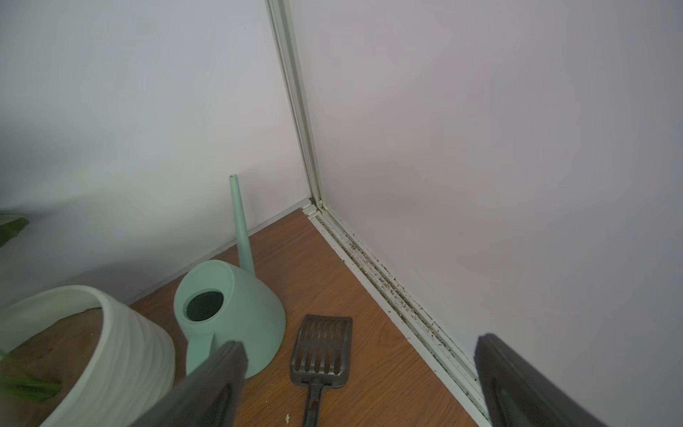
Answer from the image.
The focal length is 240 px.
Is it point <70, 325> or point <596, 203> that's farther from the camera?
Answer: Between point <70, 325> and point <596, 203>, the greater distance from the camera belongs to point <70, 325>.
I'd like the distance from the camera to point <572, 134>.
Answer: Point <572, 134> has a depth from the camera of 18 centimetres.
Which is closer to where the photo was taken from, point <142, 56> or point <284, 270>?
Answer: Looking at point <142, 56> and point <284, 270>, what sits nearer the lens is point <142, 56>.
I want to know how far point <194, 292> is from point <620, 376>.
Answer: Measured point to point, point <194, 292> and point <620, 376> are 50 centimetres apart.
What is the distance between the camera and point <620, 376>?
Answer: Measured from the camera, point <620, 376> is 24 centimetres away.
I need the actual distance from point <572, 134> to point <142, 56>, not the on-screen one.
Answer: Taking depth into account, point <572, 134> and point <142, 56> are 50 centimetres apart.
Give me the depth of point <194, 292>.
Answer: From the viewpoint of this photo, point <194, 292> is 33 centimetres away.
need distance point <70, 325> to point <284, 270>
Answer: The 3D distance between point <70, 325> and point <284, 270> comes to 33 centimetres.
